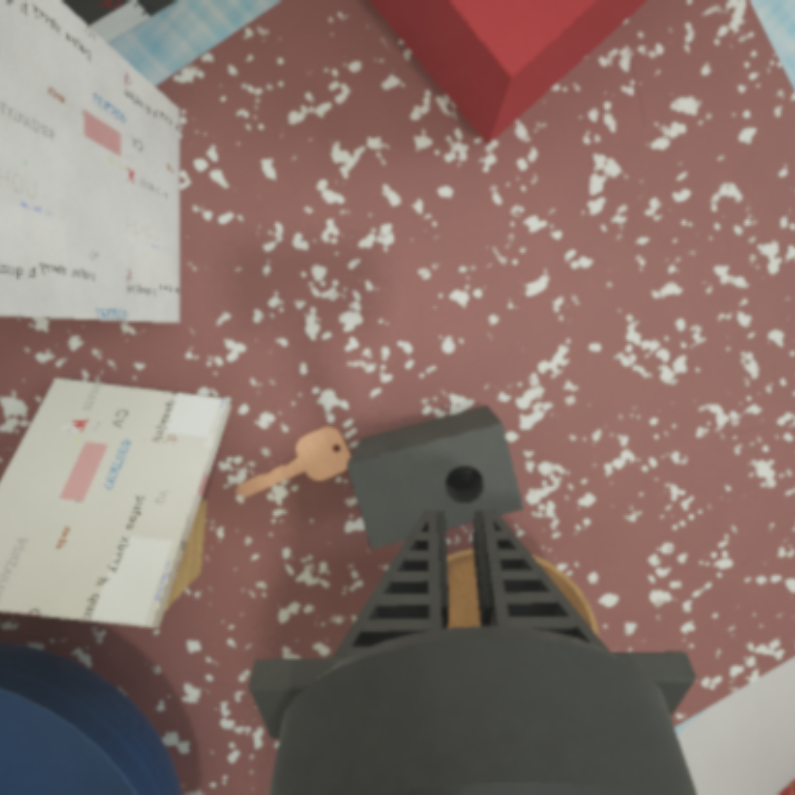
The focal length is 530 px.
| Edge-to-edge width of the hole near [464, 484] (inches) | 0.6 inches |
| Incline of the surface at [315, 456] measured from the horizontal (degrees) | 0° |
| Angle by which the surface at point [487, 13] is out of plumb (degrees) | 90° |
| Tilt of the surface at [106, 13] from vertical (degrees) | 0° |
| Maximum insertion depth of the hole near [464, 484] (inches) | 0.7 inches |
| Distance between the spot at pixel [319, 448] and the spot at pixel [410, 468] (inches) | 2.5 inches |
